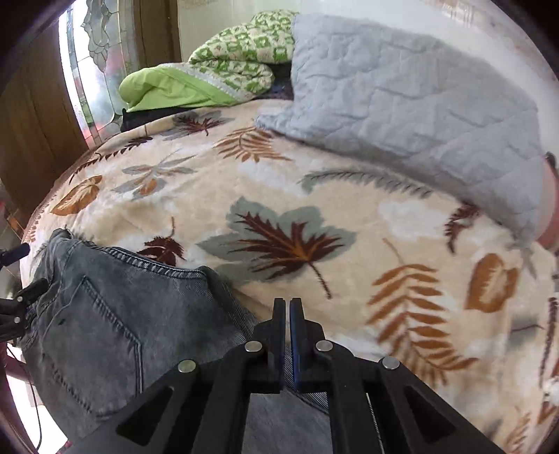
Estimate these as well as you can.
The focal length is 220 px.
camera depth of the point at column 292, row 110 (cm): 37.0
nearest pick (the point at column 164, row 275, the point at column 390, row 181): point at column 164, row 275
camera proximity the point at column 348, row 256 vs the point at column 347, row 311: point at column 347, row 311
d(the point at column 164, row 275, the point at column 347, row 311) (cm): 17.6
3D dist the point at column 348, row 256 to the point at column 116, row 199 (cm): 35.1
